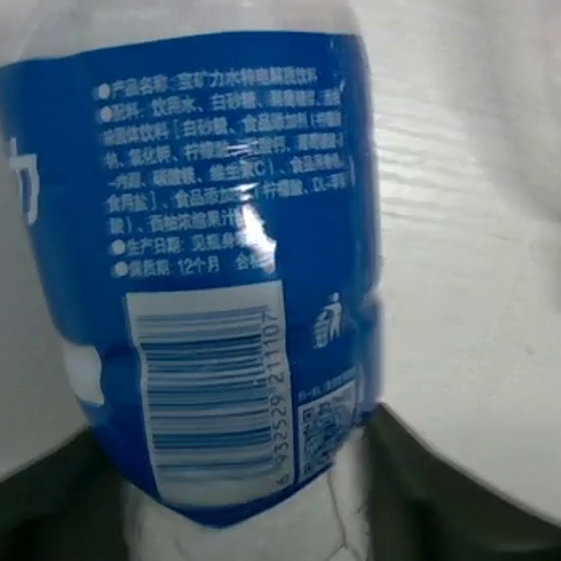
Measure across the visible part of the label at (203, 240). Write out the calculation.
Actual span: about 7.3 cm
Endpoints: (175, 39), (243, 518)
Span in pixels = sqrt((243 - 175)^2 + (518 - 39)^2) = 484 px
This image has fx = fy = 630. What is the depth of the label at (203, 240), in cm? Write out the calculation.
Depth = focal length * actual span / span in pixels = 630 * 7.3 / 484 = 9.5 cm
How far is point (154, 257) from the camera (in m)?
0.09
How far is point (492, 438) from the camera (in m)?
0.20
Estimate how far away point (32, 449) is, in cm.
15.4
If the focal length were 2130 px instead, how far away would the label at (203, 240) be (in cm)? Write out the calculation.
Depth = focal length * actual span / span in pixels = 2130 * 7.3 / 484 = 32.1 cm
